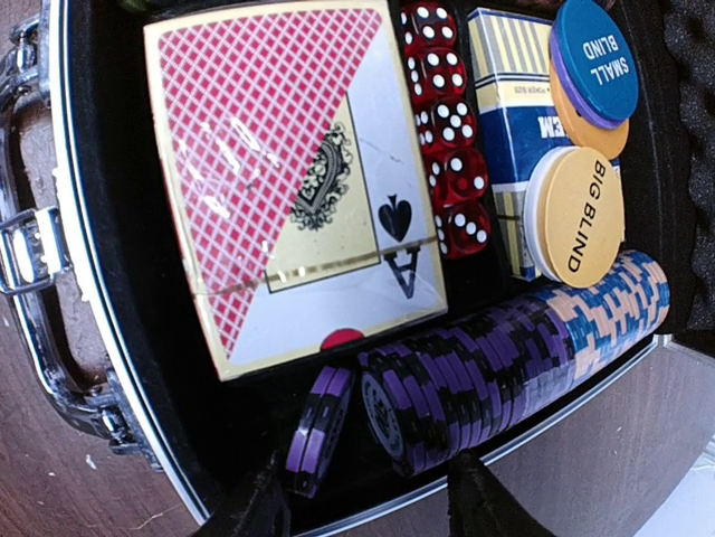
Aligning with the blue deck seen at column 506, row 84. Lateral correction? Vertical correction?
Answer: right 0.043 m, up 0.097 m
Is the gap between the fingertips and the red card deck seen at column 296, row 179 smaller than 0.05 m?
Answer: nope
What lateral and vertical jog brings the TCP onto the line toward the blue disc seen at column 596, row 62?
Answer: right 0.079 m, up 0.111 m
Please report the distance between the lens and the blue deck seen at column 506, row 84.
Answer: 0.103 m
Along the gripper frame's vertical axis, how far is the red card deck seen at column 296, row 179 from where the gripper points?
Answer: up 0.071 m
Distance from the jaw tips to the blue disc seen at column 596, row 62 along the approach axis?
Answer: 0.058 m
